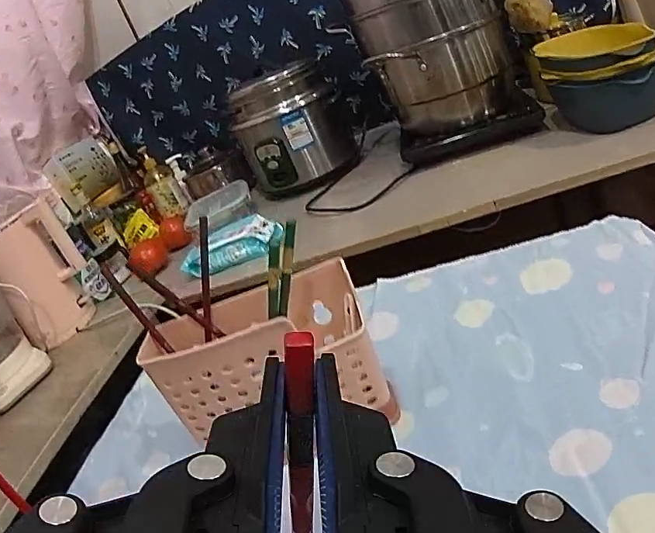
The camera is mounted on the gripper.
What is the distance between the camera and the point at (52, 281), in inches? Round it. 30 inches
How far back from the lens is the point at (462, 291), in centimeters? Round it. 54 centimeters
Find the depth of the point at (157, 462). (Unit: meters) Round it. 0.46 meters
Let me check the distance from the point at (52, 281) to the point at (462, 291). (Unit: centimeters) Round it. 69 centimeters
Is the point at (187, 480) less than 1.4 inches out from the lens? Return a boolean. False
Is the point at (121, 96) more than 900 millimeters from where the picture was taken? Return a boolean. True
